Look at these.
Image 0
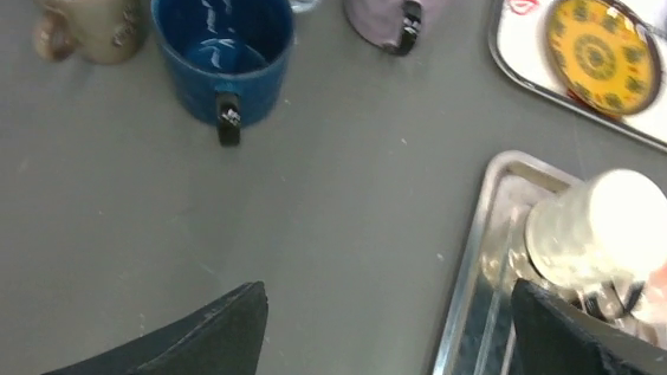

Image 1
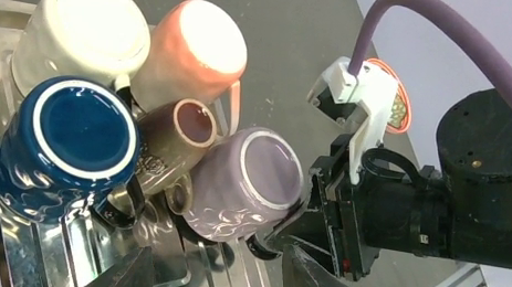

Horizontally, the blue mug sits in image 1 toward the left.
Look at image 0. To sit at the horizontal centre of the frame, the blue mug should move right.
